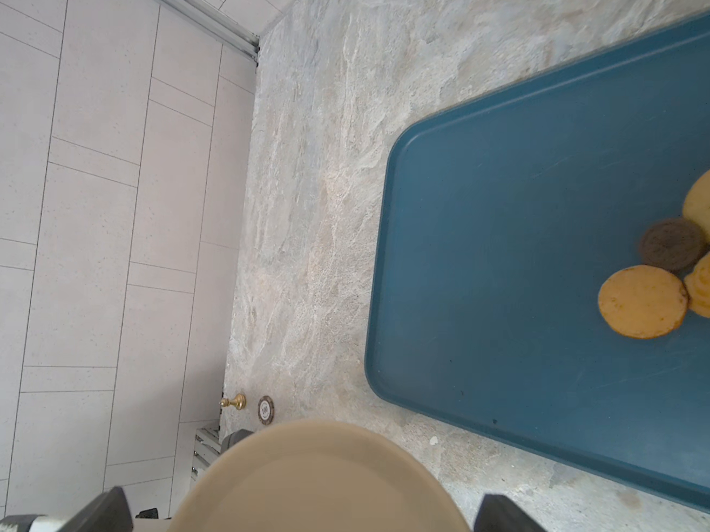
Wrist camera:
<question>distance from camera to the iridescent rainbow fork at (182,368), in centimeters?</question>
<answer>Iridescent rainbow fork not found.</answer>
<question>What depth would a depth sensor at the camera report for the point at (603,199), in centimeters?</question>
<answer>29.1 cm.</answer>
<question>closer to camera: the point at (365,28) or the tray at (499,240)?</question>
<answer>The tray at (499,240).</answer>
